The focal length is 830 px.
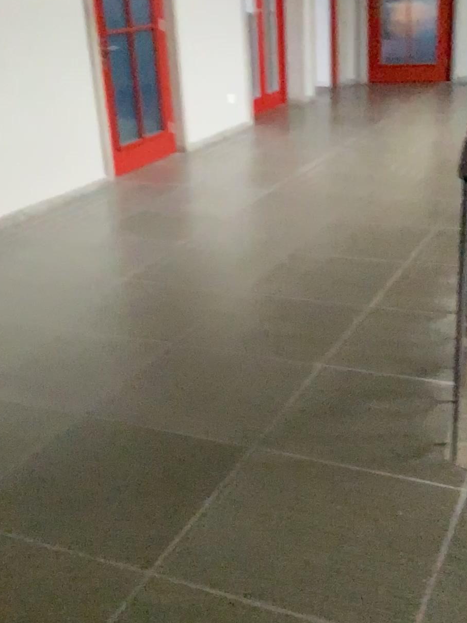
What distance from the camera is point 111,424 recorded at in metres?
2.89

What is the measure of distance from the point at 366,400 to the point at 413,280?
1309 mm

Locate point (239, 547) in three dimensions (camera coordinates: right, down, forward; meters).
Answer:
(0.01, 0.64, 2.24)

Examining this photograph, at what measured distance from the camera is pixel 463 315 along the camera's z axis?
321cm

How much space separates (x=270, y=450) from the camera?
2.69 meters

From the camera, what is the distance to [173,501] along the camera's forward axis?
2447mm

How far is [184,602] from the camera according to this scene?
6.72ft

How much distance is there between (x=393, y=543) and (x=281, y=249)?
2645 mm

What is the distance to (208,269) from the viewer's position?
442cm

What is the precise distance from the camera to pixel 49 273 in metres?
4.49

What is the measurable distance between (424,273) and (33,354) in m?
2.00

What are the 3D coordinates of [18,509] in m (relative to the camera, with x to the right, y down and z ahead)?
(-0.64, 0.59, 2.44)

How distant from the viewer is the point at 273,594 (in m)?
2.06

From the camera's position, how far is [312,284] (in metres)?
4.12

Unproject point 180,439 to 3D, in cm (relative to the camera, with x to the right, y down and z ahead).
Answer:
(-18, 43, 277)
